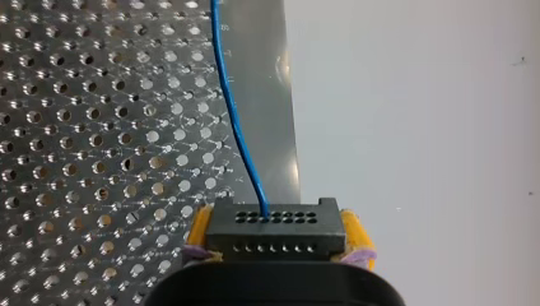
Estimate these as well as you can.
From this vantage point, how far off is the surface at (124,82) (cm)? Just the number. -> 28.8
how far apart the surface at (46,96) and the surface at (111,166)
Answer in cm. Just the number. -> 6.7
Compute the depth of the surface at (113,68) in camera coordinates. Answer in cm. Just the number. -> 28.6
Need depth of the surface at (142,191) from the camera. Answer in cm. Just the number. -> 29.1
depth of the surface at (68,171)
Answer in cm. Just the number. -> 28.1
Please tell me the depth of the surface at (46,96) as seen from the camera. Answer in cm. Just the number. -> 27.8
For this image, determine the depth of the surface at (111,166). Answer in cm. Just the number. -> 28.7
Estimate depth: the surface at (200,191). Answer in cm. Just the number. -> 30.0
